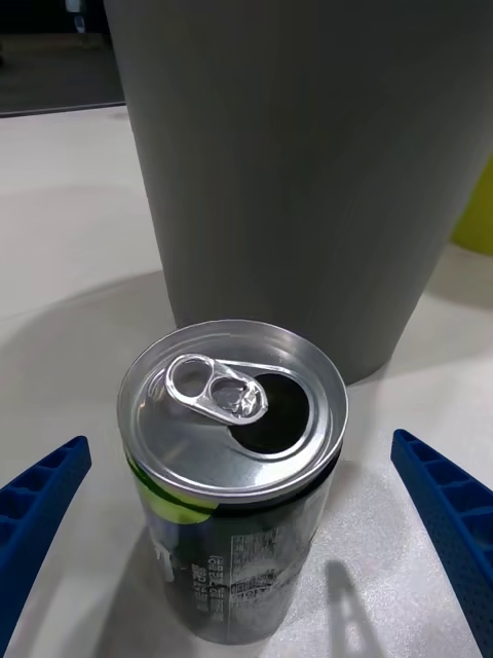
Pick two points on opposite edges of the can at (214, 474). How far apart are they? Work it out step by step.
Actual size ≈ 4.8 cm
Edge pixels: (124, 448), (322, 506)
Size in the image = √((322 − 124)² + (506 − 448)²) = 206 px
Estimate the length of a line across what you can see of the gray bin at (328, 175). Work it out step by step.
Actual size ≈ 14.3 cm
Edge pixels: (147, 191), (469, 191)
Size in the image = 469 − 147 = 322 px
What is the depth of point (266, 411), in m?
0.093
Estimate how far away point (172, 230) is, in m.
0.190
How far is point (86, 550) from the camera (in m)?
0.161
